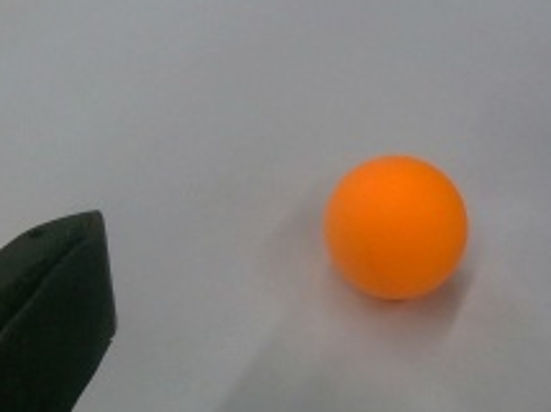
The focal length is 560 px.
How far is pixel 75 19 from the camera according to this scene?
27.3 centimetres

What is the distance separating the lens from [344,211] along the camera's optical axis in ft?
0.477

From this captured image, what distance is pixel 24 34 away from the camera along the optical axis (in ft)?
0.857

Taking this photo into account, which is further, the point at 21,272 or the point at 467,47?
the point at 467,47

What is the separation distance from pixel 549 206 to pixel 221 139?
12.3 cm

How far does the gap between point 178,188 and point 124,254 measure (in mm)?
32

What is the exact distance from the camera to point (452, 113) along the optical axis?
0.228 metres

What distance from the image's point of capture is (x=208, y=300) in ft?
0.535

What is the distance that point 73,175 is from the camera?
19.8 cm

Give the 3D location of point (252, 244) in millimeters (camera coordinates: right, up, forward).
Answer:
(-7, -12, 178)

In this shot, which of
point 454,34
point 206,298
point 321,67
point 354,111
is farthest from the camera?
point 454,34

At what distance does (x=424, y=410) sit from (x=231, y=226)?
81 mm

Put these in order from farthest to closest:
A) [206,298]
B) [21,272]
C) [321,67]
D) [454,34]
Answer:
[454,34] → [321,67] → [206,298] → [21,272]

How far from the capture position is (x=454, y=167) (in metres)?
0.205

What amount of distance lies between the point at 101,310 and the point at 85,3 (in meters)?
0.241

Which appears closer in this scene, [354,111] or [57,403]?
[57,403]

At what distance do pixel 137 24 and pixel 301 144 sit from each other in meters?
0.115

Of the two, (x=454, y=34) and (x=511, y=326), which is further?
(x=454, y=34)

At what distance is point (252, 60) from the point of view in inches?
9.92

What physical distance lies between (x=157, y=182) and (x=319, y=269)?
6.6cm

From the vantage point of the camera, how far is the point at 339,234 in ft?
0.482

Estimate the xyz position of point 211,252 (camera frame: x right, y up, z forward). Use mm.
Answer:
(-20, -14, 176)

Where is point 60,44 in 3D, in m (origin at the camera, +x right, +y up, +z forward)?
(-0.096, 0.073, 0.256)
